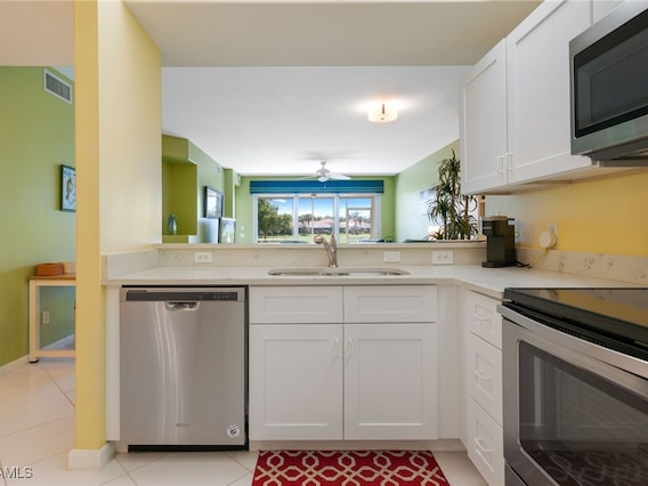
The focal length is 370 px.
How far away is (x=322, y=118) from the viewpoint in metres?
4.60

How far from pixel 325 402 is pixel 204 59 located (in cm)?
223

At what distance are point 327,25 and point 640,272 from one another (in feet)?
6.20

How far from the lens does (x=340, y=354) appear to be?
175cm

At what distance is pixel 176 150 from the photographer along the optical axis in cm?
544

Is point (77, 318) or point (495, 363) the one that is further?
point (77, 318)

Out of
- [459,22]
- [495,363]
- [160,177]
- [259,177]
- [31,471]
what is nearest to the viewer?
[495,363]

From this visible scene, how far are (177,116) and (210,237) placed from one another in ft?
9.05

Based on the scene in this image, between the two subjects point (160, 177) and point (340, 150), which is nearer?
point (160, 177)

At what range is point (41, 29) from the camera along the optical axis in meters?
2.17

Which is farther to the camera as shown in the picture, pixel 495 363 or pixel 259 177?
pixel 259 177

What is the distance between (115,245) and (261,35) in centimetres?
144

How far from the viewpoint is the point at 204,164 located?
642 centimetres

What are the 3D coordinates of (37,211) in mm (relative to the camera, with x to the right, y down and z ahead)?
(-2512, -274, 3183)

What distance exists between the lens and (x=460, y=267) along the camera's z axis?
220 centimetres

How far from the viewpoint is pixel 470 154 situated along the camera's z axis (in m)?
2.09

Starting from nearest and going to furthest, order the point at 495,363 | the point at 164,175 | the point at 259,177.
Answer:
the point at 495,363 < the point at 164,175 < the point at 259,177

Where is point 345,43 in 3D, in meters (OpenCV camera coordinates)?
(0.13, -1.21, 2.24)

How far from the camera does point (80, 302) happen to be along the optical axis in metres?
1.70

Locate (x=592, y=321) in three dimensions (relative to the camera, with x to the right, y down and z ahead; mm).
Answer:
(644, 188, 894)

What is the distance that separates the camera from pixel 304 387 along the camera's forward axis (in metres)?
1.75

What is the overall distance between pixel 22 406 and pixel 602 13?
353cm

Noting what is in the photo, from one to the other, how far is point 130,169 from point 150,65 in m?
0.71
